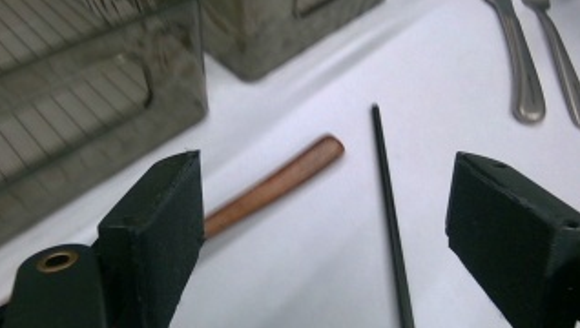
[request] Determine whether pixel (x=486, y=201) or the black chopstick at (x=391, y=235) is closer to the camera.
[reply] pixel (x=486, y=201)
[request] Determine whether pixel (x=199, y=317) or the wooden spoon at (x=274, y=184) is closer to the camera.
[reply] pixel (x=199, y=317)
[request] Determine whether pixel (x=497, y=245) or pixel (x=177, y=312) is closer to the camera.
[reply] pixel (x=497, y=245)
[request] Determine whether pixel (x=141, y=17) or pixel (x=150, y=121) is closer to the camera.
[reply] pixel (x=141, y=17)
